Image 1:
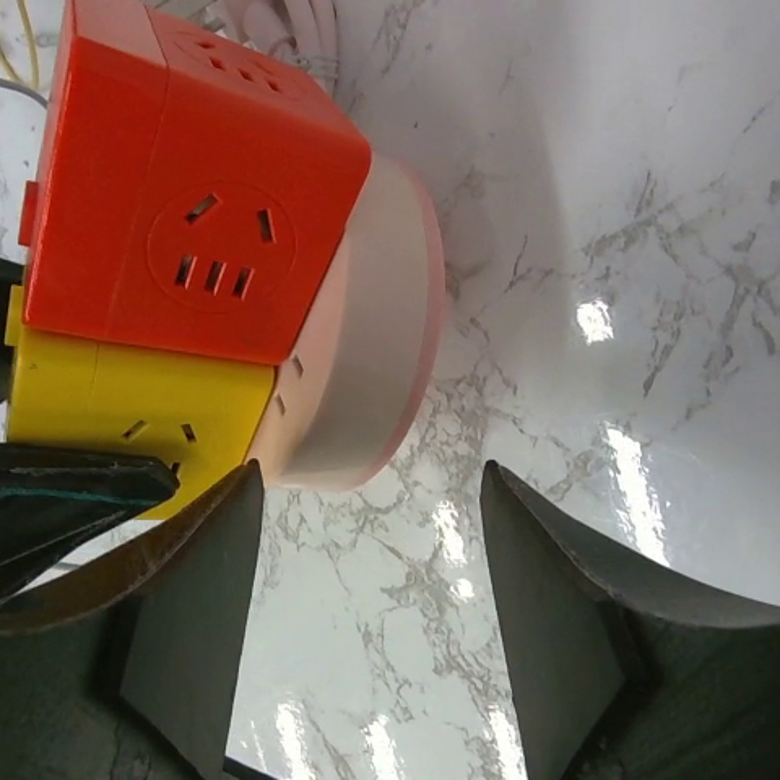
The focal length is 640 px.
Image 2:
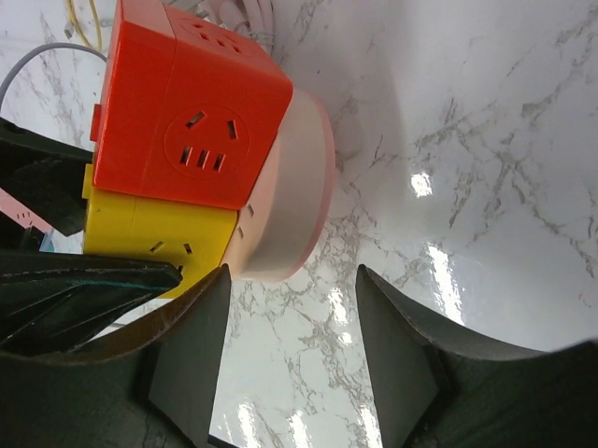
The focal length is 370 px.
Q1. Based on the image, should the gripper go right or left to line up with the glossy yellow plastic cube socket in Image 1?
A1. left

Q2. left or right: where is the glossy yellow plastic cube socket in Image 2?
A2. left

